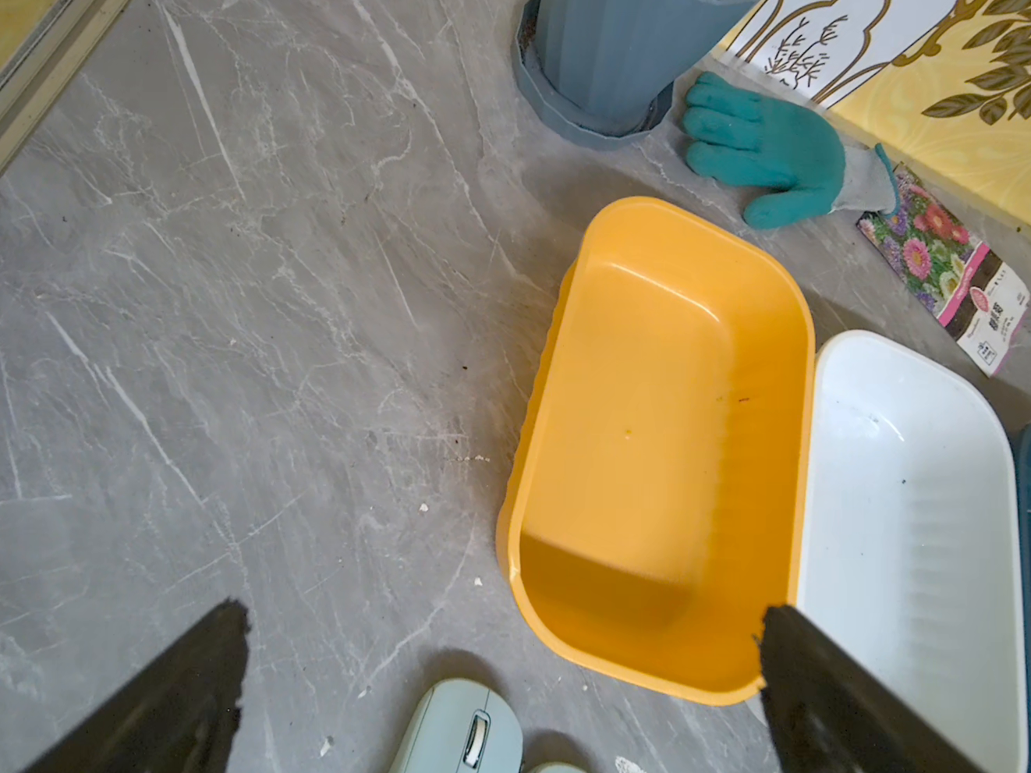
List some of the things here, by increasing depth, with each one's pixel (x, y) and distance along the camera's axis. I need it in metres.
1. yellow plastic bin: [650, 521], 0.333 m
2. teal gardening glove: [743, 138], 0.425 m
3. seed packet: [952, 271], 0.481 m

